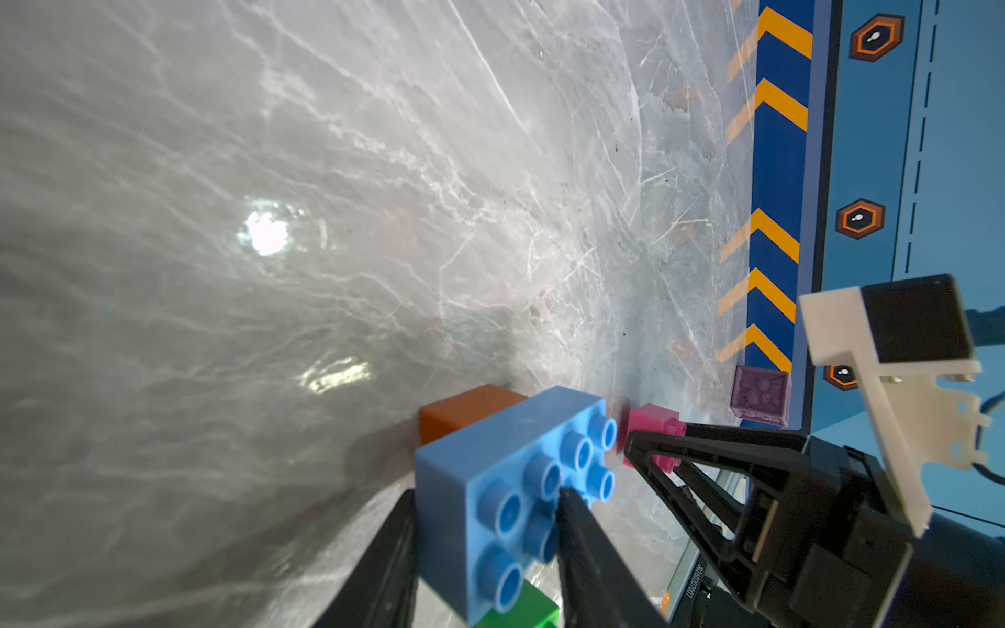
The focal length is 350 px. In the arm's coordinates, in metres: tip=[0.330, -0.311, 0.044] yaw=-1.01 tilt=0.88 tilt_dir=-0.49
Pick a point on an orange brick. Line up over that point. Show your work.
Orange brick: pixel (462, 407)
Where the gripper would land: (491, 507)
Error right in the picture ≈ 0.007 m (measured parallel to the ground, though from here the point appears left of the landing spot)
Error up in the picture ≈ 0.019 m
Picture right, in the arm's axes = (cos(yaw), sin(yaw)) = (cos(-1.01), sin(-1.01)) = (0.532, -0.847)
Picture up, in the arm's axes = (-sin(yaw), cos(yaw)) = (0.847, 0.532)
Move = error right · picture right + error up · picture up = 0.007 · (0.532, -0.847) + 0.019 · (0.847, 0.532) = (0.020, 0.004) m
Target = tip + move = (0.330, -0.311) + (0.020, 0.004) = (0.350, -0.307) m
Distance to move = √(0.020² + 0.004²) = 0.02040 m
Lined up already (within 0.02 m)? 0.02040 ≥ 0.02, so no
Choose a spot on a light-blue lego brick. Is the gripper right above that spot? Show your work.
Light-blue lego brick: pixel (490, 469)
Where the gripper would land: (491, 507)
Error right in the picture ≈ -0.012 m
Error up in the picture ≈ 0.018 m
Picture right, in the arm's axes = (cos(yaw), sin(yaw)) = (cos(-1.01), sin(-1.01)) = (0.532, -0.847)
Picture up, in the arm's axes = (-sin(yaw), cos(yaw)) = (0.847, 0.532)
Move = error right · picture right + error up · picture up = -0.012 · (0.532, -0.847) + 0.018 · (0.847, 0.532) = (0.009, 0.020) m
Target = tip + move = (0.330, -0.311) + (0.009, 0.020) = (0.339, -0.291) m
Distance to move = √(0.009² + 0.020²) = 0.022 m
Lined up (within 0.02 m)? 0.022 ≥ 0.02, so no
